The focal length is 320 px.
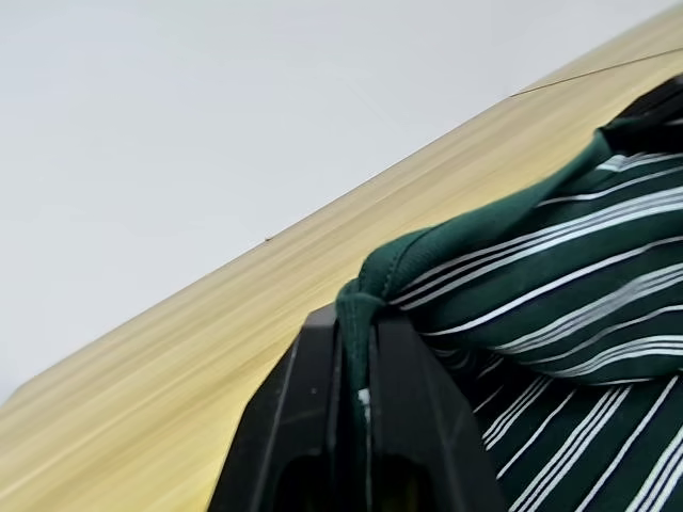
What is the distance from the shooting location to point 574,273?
108mm

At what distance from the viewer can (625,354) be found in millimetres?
137

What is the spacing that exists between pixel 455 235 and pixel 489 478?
56 mm

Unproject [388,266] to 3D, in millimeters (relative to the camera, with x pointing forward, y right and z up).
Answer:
(80, 10, 3)

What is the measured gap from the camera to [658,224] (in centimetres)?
12.3

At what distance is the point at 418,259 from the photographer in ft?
0.272

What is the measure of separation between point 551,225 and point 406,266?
0.195 ft

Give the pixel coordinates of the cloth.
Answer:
(368,293)

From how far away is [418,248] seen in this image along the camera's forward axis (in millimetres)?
83

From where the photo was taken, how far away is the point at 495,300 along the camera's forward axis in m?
0.095

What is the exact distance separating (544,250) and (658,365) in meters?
0.097

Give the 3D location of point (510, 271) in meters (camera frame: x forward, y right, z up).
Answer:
(0.096, 0.049, 0.002)

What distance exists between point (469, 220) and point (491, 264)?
15mm

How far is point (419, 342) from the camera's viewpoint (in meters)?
0.070

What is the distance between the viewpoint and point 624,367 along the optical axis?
0.141 metres
